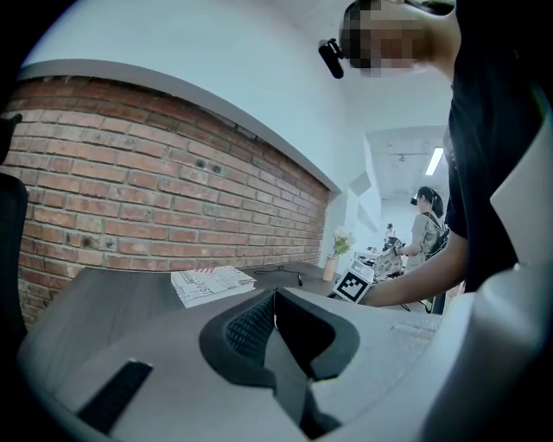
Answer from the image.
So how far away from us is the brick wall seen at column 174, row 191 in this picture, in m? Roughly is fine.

Maybe 0.41 meters.

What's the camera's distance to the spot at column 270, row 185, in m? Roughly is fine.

0.73 meters or so.

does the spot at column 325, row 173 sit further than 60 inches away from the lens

No

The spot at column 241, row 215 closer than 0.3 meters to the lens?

No

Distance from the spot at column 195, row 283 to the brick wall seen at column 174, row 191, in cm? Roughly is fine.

It's about 34 centimeters.

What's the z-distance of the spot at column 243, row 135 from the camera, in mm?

The spot at column 243, row 135 sits about 570 millimeters away.

